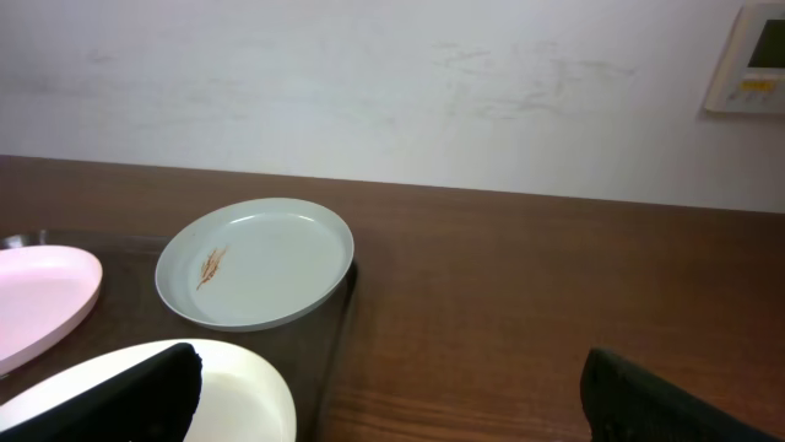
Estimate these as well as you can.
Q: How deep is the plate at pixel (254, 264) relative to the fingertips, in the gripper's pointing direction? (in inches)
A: Approximately 11.0 in.
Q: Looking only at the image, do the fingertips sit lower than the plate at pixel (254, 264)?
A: Yes.
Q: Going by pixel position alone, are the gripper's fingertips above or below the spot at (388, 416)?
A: The gripper's fingertips appear above the spot at (388, 416) in the image.
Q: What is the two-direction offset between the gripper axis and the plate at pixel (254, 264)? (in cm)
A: Move the gripper 14.0 cm left and 14.0 cm down.
